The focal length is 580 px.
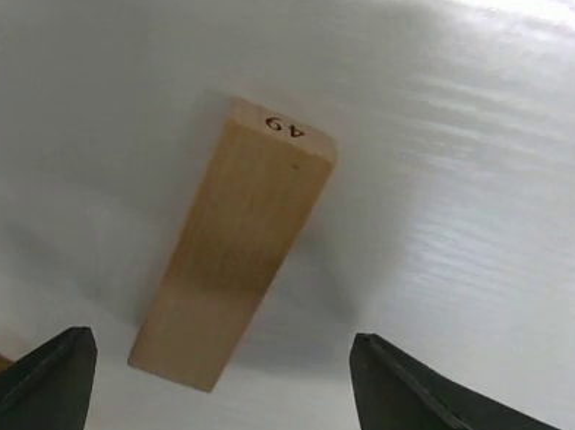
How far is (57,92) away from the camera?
124 millimetres

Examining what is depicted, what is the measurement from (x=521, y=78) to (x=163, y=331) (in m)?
0.101

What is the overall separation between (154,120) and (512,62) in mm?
76

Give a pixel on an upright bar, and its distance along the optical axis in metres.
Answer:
(236, 243), 0.131 metres

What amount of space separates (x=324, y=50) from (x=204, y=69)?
25mm

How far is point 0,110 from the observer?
0.126 meters

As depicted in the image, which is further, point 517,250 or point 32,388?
point 517,250

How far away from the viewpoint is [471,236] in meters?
0.143

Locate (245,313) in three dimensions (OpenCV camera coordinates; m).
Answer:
(-0.011, 0.025, 0.142)

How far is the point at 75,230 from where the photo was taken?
0.141 meters

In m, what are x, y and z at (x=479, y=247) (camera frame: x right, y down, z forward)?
(0.046, 0.008, 0.145)

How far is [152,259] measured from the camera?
0.478ft

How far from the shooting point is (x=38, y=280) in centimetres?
14.9

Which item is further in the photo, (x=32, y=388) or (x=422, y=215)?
(x=422, y=215)

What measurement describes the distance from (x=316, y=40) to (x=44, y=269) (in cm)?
9.0

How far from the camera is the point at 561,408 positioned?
0.171 meters

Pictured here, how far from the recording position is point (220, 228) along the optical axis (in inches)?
5.09

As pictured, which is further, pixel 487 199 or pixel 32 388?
pixel 487 199
